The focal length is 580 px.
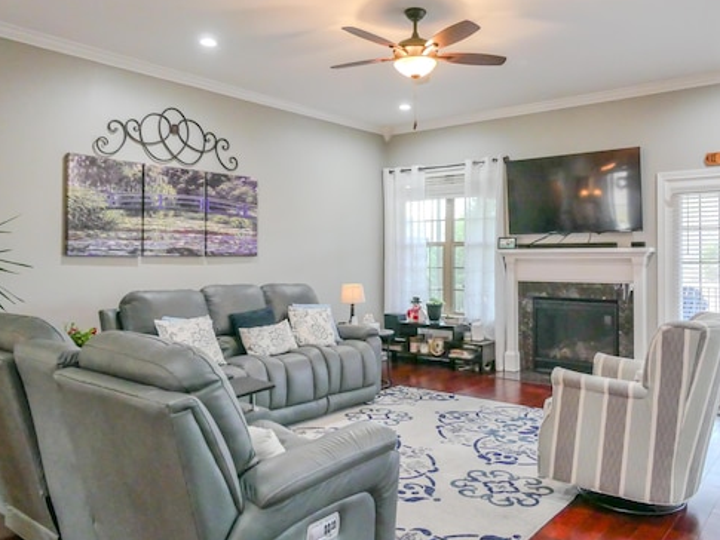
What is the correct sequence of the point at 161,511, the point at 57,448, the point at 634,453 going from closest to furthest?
the point at 161,511 < the point at 57,448 < the point at 634,453

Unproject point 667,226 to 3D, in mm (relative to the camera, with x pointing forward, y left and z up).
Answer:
(5384, -2979, 424)

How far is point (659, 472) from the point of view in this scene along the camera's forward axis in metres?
2.76

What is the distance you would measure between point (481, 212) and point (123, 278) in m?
3.78

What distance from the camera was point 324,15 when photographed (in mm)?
3972

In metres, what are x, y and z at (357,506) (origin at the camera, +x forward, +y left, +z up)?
(2.09, 0.01, -0.85)

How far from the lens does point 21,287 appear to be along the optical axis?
442cm

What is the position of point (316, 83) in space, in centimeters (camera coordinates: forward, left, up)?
(557, 41, 180)

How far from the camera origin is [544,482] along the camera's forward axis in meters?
3.30

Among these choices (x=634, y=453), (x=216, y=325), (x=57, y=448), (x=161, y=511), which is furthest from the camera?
(x=216, y=325)

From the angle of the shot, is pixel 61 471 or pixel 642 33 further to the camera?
pixel 642 33

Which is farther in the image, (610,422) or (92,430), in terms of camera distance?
(610,422)

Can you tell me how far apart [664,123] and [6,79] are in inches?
221

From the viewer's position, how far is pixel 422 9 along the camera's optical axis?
3817 millimetres

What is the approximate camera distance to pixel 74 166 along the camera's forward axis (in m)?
4.66

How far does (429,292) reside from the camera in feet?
23.3

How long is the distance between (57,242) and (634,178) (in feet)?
16.9

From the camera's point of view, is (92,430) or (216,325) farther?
(216,325)

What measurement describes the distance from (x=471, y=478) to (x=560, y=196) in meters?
3.56

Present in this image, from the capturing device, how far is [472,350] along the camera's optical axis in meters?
6.36

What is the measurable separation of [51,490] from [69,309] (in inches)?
103

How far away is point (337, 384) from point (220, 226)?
198cm

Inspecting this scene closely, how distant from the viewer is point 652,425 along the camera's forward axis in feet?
9.10
